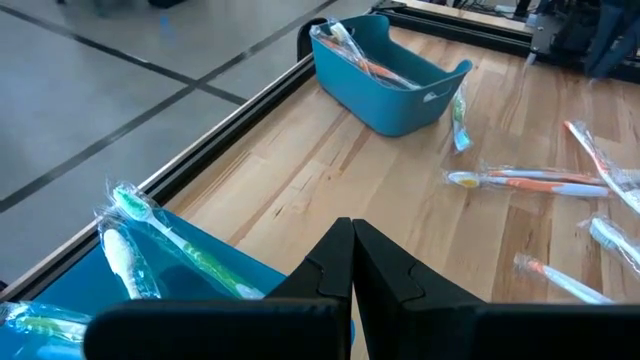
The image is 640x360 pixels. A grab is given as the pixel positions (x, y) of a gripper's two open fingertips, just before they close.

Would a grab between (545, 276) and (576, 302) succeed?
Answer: No

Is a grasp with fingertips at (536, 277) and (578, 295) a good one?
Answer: No

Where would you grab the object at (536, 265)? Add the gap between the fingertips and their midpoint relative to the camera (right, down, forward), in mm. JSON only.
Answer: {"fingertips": [[537, 298], [578, 276]], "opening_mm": 52, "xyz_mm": [209, 92, 282]}

